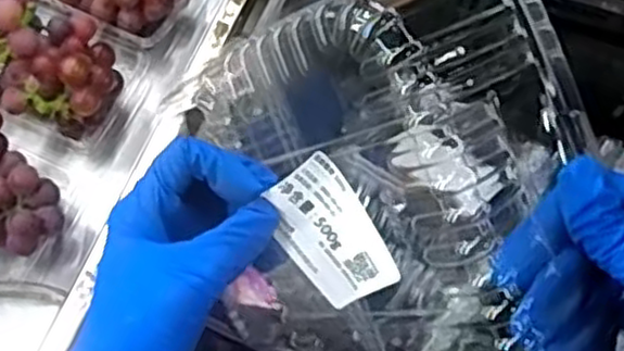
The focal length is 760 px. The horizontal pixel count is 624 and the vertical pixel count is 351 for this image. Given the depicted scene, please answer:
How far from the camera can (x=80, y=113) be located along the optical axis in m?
0.614

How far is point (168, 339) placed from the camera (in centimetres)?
28.7

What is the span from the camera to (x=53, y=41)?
637 mm

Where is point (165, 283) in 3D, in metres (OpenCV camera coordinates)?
(-0.055, 0.040, 0.283)

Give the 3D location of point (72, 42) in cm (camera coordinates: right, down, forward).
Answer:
(-20.6, -11.3, 62.6)

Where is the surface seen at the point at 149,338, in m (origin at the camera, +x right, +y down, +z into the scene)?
(-0.061, 0.060, 0.283)

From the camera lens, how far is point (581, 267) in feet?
0.998

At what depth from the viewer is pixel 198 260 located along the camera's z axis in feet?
0.942

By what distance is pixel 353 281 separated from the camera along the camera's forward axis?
1.050ft

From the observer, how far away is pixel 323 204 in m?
0.311

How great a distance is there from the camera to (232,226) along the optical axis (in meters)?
0.296

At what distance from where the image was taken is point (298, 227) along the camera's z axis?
1.035ft
